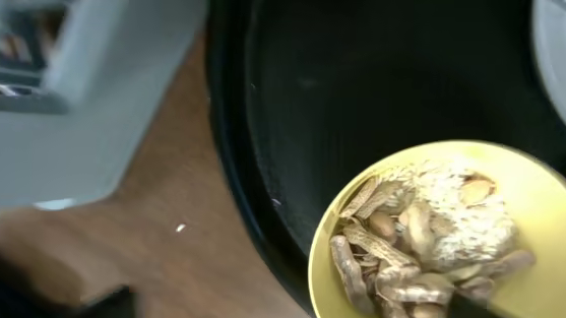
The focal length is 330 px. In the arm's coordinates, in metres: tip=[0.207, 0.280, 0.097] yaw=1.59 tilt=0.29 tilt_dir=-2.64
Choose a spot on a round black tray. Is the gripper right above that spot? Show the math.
Round black tray: at (351, 80)
Going straight down, the gripper lands at: (313, 211)
Error right in the image ≈ 0.018 m
Error up in the image ≈ 0.075 m
Image right, in the arm's axes = (cos(yaw), sin(yaw)) = (cos(1.59), sin(1.59)) = (-0.019, 1.000)
Image up, in the arm's axes = (-sin(yaw), cos(yaw)) = (-1.000, -0.019)
Move = error right × image right + error up × image up = 0.018 × (-0.019, 1.000) + 0.075 × (-1.000, -0.019) = (-0.075, 0.017) m
New position = tip + move = (0.207, 0.280) + (-0.075, 0.017) = (0.132, 0.297) m
Distance to move = √((-0.075)² + 0.017²) = 0.077 m
Lined up (within 0.02 m)? 0.077 ≥ 0.02, so no
